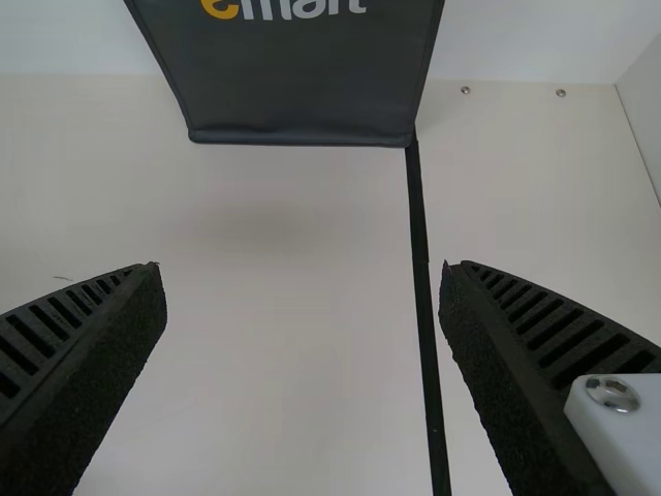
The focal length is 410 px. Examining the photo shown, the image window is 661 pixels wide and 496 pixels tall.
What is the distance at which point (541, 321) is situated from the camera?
0.276 feet

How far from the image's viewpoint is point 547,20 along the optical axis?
51.2cm

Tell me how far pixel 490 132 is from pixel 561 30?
154 millimetres

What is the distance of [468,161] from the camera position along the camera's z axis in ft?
1.75

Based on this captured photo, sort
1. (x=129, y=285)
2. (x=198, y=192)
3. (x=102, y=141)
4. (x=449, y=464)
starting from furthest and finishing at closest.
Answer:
1. (x=102, y=141)
2. (x=198, y=192)
3. (x=449, y=464)
4. (x=129, y=285)

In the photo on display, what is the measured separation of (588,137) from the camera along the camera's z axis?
553 mm

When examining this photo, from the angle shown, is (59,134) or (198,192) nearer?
(198,192)

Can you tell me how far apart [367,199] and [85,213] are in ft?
1.14

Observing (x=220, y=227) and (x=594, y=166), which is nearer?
(x=220, y=227)

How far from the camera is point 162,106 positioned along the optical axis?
56.8 cm

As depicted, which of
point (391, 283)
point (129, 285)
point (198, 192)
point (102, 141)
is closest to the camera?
point (129, 285)

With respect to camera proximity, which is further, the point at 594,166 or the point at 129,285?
the point at 594,166

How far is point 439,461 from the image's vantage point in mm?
385

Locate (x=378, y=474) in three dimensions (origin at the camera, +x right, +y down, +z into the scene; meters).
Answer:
(0.045, 0.215, 0.380)

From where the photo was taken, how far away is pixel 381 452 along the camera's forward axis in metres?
0.39

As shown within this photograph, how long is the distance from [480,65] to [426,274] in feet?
1.07

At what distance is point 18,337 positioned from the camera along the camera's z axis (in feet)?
0.25

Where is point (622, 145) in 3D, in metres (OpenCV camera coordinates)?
(0.398, -0.140, 0.548)

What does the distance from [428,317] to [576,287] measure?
17.9cm

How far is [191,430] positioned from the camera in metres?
0.39

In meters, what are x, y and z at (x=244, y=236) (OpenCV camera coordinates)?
(-0.104, -0.014, 0.484)

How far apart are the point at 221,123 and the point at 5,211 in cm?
28.6

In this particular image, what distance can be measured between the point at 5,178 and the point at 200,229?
27.2 centimetres
